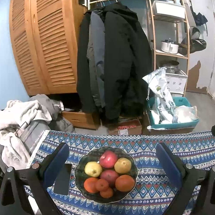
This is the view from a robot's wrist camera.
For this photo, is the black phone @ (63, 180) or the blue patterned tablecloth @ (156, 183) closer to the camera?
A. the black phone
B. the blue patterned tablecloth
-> B
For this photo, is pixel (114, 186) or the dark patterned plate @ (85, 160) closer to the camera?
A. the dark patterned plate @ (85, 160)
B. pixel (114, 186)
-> B
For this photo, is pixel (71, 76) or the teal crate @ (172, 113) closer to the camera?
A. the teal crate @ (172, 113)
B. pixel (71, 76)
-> A
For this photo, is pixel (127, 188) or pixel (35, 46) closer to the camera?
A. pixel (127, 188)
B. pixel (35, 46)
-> A
